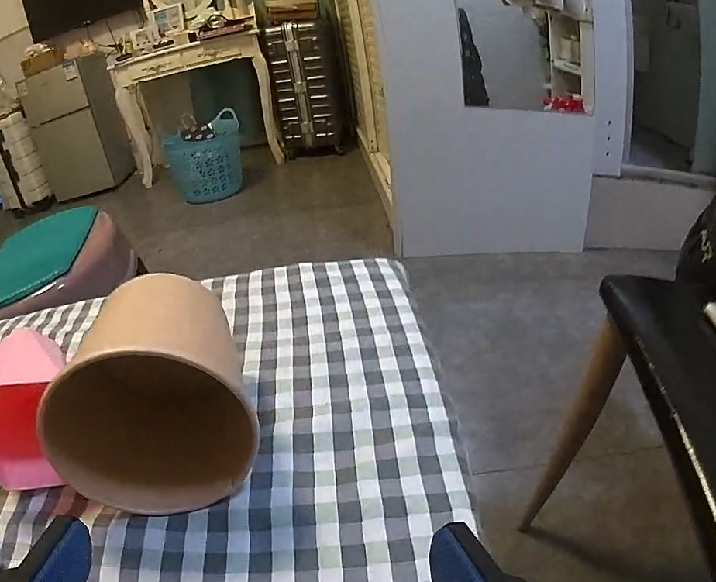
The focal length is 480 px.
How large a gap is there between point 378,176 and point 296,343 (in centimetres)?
155.1

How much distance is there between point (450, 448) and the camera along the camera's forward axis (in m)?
0.206

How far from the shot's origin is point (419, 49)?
1.088m

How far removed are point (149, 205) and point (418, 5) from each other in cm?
154.3

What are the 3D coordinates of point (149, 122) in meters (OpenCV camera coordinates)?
(-1.083, -0.988, 2.364)

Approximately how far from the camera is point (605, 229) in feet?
4.594

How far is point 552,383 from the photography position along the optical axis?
96.1 centimetres

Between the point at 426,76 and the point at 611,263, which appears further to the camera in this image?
the point at 611,263

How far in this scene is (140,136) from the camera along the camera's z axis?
7.368ft

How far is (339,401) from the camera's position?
232 millimetres

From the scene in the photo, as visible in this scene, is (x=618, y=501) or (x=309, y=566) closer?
(x=309, y=566)

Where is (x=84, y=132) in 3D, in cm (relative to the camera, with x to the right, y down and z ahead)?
(-139.3, -93.6, 218.4)

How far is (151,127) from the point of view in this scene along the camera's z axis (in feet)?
7.829

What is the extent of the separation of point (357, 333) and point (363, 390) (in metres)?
0.048

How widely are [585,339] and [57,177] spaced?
2.641 metres

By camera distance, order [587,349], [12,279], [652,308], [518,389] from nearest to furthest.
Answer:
[652,308] < [12,279] < [518,389] < [587,349]

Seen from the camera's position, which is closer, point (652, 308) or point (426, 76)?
point (652, 308)

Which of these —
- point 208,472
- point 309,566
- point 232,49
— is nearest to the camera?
point 309,566

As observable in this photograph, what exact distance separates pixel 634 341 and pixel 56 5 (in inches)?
119.28

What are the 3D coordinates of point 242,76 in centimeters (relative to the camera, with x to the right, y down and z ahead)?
(-53.6, -114.9, 228.4)

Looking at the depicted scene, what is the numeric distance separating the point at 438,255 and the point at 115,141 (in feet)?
6.560

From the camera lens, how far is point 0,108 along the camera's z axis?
2.320 meters

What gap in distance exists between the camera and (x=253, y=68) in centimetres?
224.7
